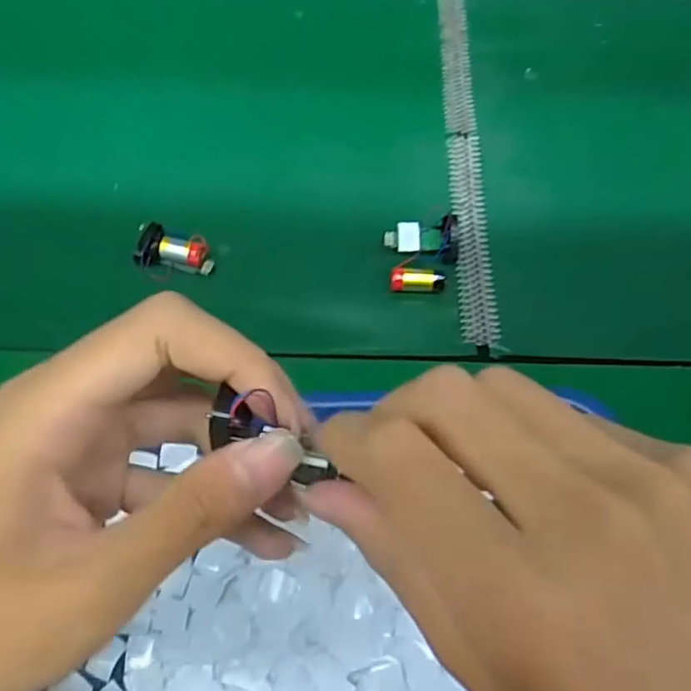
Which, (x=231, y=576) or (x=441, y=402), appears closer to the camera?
(x=441, y=402)

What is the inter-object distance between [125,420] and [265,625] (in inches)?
6.68

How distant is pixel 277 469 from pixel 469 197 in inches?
13.83

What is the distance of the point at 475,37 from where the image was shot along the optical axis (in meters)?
0.549

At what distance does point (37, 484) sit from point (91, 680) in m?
0.209

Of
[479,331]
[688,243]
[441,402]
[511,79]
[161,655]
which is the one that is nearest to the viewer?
[441,402]

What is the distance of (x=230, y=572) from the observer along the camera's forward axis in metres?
0.313

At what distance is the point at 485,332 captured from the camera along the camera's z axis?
0.400 meters

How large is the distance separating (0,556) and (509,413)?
124 mm

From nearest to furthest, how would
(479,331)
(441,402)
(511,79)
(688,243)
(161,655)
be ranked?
(441,402) < (161,655) < (479,331) < (688,243) < (511,79)

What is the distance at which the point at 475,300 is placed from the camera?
0.414 m

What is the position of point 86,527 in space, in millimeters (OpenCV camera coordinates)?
(-67, 47, 154)

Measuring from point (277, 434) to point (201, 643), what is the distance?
0.200 meters

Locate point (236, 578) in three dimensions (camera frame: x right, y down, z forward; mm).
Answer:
(-57, 122, 311)

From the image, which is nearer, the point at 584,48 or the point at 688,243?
the point at 688,243

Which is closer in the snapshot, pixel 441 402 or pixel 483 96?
pixel 441 402

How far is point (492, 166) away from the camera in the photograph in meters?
0.487

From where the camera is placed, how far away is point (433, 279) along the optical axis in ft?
1.346

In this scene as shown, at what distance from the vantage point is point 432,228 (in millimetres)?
421

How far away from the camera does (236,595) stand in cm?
30.8

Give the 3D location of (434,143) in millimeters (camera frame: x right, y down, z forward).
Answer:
(74, -166, 489)

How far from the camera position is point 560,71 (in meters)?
0.533

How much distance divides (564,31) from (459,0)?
10.2 centimetres
